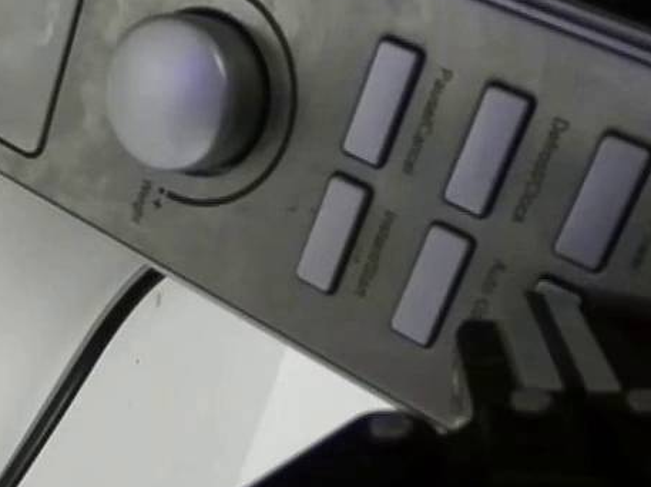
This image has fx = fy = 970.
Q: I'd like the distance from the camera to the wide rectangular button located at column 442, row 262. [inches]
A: I'd estimate 6.9 inches.
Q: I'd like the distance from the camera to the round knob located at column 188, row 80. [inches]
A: I'd estimate 7.1 inches.
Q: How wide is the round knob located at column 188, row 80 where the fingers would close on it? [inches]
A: Something like 1.2 inches.
